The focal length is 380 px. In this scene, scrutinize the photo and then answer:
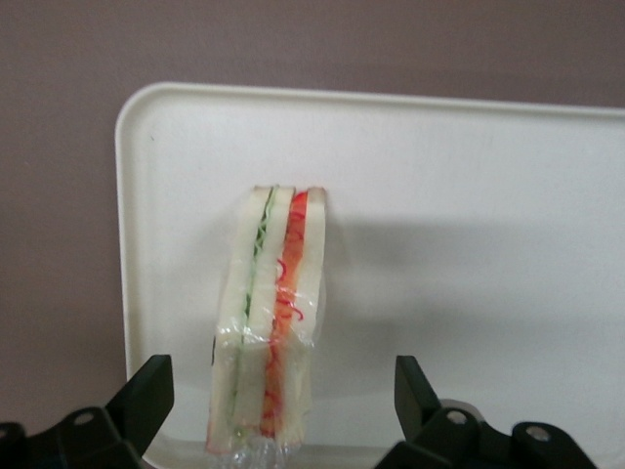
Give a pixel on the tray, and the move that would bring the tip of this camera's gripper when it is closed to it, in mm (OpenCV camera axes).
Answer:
(438, 244), offset (94, -49, 87)

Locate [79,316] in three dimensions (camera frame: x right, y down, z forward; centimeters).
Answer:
(-16.4, 5.3, 26.1)

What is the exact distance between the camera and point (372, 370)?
0.267m

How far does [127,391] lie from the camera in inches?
4.70

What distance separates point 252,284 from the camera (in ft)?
0.628

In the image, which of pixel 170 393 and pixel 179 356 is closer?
pixel 170 393

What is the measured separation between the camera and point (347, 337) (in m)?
0.262

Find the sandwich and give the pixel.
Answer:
(269,314)

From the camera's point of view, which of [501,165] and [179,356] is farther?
[179,356]

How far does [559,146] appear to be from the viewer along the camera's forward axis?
238 millimetres

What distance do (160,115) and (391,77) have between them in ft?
0.471

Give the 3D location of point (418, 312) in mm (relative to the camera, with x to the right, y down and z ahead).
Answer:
(71, 50, 259)

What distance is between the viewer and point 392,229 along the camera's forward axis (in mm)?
248

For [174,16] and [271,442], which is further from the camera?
[174,16]

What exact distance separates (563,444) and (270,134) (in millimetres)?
205

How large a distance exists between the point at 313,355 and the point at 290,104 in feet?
0.550

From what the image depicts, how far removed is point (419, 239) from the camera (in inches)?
9.81

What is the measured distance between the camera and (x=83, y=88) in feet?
0.765

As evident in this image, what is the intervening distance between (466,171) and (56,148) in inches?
10.32
